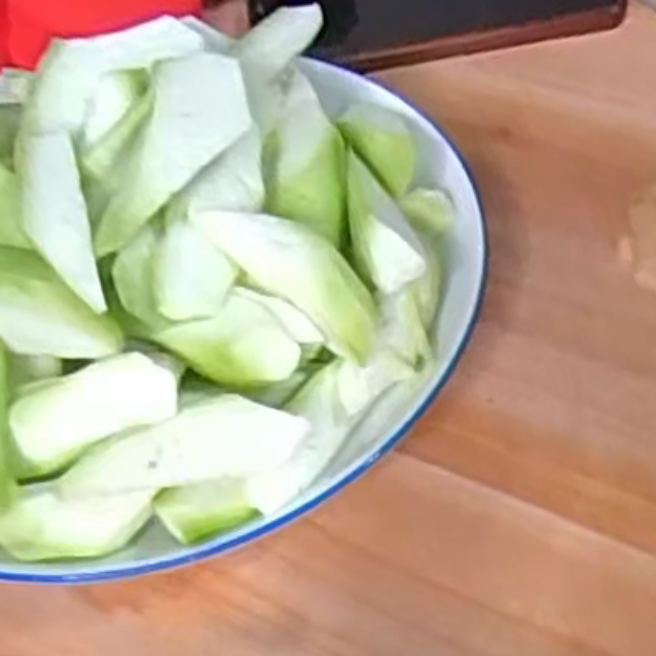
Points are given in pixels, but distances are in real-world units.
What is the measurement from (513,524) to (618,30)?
251 millimetres

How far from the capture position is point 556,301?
0.40 m

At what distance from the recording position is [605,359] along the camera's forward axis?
1.228ft

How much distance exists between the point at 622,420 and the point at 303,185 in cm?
12.9

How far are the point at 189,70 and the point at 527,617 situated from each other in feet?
0.63

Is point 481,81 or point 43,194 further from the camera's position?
point 481,81

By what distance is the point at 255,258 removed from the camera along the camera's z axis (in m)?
0.34

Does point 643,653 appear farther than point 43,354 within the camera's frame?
No

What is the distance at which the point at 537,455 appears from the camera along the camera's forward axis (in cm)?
35.3

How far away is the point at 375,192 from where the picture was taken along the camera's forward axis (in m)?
0.39

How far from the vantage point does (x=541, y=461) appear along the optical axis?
0.35 metres

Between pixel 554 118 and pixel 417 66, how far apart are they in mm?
67

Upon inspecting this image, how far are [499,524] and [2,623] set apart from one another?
15.8cm

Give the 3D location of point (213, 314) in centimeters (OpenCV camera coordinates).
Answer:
(-3.4, -0.3, 33.4)

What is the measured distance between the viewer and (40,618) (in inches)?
13.23

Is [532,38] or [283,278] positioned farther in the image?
[532,38]

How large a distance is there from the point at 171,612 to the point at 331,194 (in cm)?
14.3

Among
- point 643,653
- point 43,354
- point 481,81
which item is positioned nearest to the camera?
point 643,653

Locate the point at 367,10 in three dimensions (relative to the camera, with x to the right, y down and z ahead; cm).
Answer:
(1.9, -15.1, 55.5)

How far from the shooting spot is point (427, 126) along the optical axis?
0.42 m

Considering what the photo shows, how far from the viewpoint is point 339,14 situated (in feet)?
1.82

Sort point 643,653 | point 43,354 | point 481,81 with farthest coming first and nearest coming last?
point 481,81 → point 43,354 → point 643,653

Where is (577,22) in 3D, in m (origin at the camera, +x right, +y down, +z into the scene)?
(0.107, -0.130, 0.493)
